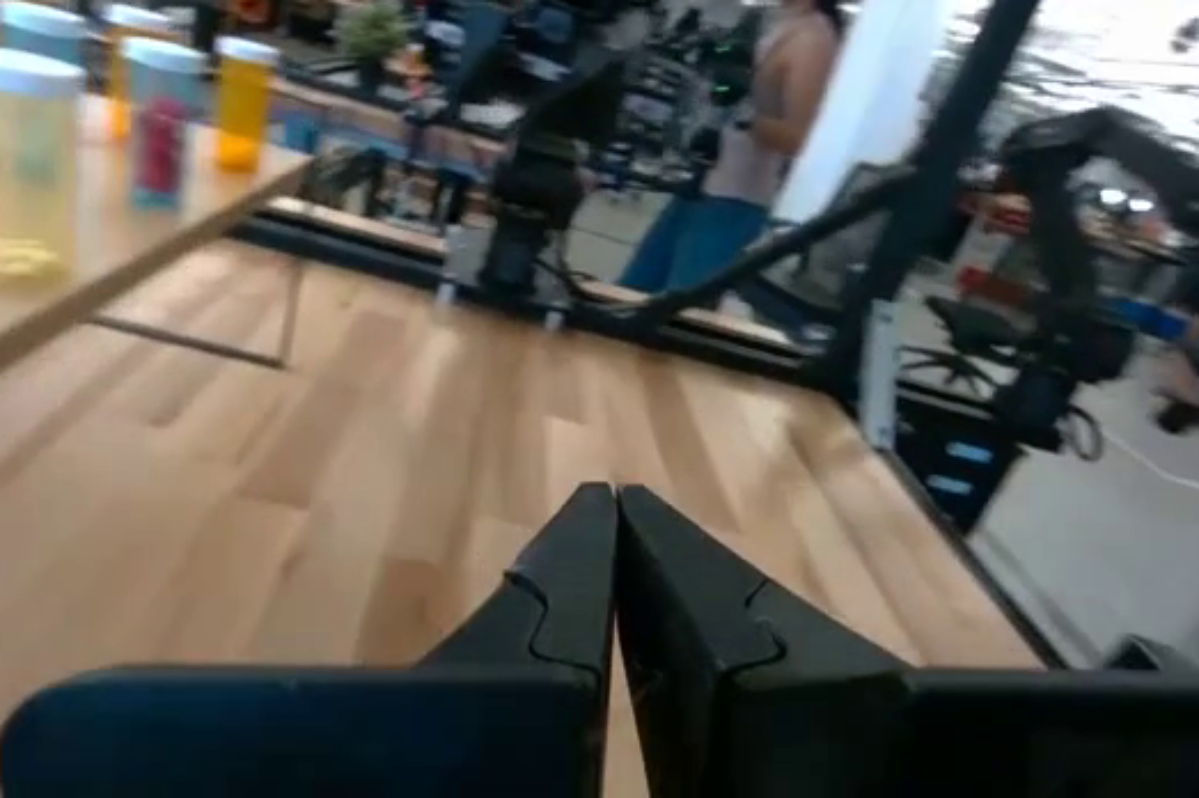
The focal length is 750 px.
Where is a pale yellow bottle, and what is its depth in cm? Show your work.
Position in the image: (26, 85)
Endpoints: (21, 51), (21, 280)
Size in the image = 280 − 51 = 229 px
Physical size ≈ 6.5 cm
Distance = focal length × physical size ÷ size in the image = 750 × 6.5 ÷ 229 = 21.3 cm
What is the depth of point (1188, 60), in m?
3.494
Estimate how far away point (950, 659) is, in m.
0.435
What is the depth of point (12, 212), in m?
0.216
